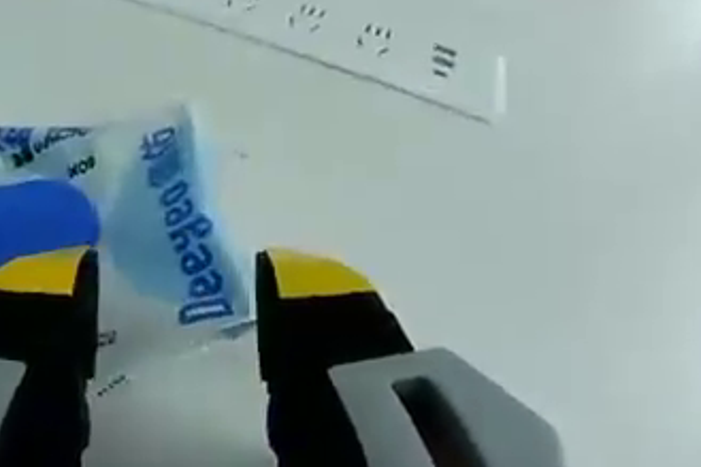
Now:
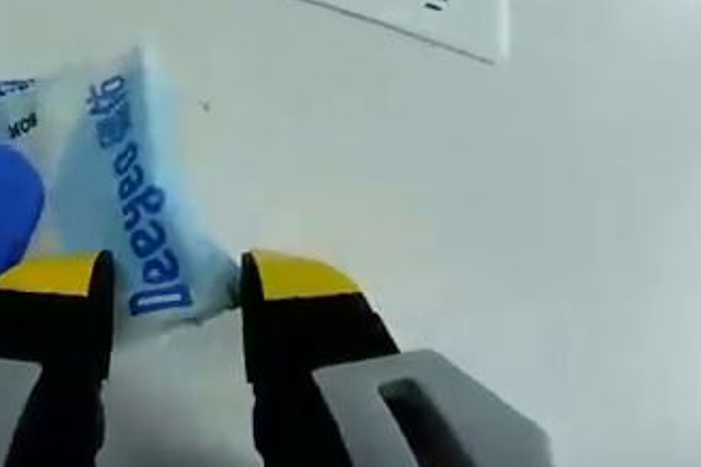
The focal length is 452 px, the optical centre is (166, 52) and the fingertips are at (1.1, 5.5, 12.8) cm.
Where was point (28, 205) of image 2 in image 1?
[84, 234]
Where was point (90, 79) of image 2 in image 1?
[143, 130]
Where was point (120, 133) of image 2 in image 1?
[170, 174]
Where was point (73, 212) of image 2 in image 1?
[125, 239]
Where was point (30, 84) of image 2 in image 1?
[88, 131]
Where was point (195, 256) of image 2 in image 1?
[236, 274]
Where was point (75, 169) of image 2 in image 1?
[129, 204]
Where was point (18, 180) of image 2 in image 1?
[75, 212]
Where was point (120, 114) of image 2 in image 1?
[170, 159]
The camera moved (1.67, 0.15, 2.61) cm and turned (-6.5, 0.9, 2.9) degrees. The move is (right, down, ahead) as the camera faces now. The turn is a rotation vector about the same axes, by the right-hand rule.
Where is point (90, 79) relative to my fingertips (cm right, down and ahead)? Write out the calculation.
Match in image 1: (143, 130)
Lens distortion: small
With the camera's turn undone = (143, 130) rotated by (6.5, -0.9, -2.9) degrees = (139, 79)
Disparity in x = 139 - 90 = 49 px
Pixels from centre = 139 - 166 = -27 px
Depth = (focal length * move right - pixels from centre * move ahead) / disparity = (452 * 1.67 - (-27) * 2.61) / 49 = (754.84 - (-70.47)) / 49 = 825.31 / 49 = 16.8 cm
Right of the camera = (x - centre x) * depth / focal length = (90 - 166) * 16.8 / 452 = -2.8 cm
Down from the camera = (y - centre y) * depth / focal length = (79 - 52) * 16.8 / 452 = 1.0 cm
Offset = (right, down, depth) - fingertips = (-2.8, 1.0, 16.8) - (1.1, 5.5, 12.8) = (-3.9, -4.5, 4.0) cm
Would the fingertips close on that exact spot? no
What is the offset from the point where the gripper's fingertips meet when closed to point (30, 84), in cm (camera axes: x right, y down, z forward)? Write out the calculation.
Match in image 1: (88, 131)
Lens distortion: small
With the camera's turn undone = (88, 131) rotated by (6.5, -0.9, -2.9) degrees = (85, 83)
Disparity in x = 85 - 30 = 55 px
Pixels from centre = 85 - 166 = -81 px
Depth = (focal length * move right - pixels from centre * move ahead) / disparity = (452 * 1.67 - (-81) * 2.61) / 55 = (754.84 - (-211.41)) / 55 = 966.25 / 55 = 17.6 cm
Right of the camera ≈ -5.5 cm
Down from the camera ≈ 1.3 cm
Offset = (right, down, depth) - fingertips = (-5.5, 1.3, 17.6) - (1.1, 5.5, 12.8) = (-6.6, -4.2, 4.8) cm
Would the fingertips close on that exact spot? no
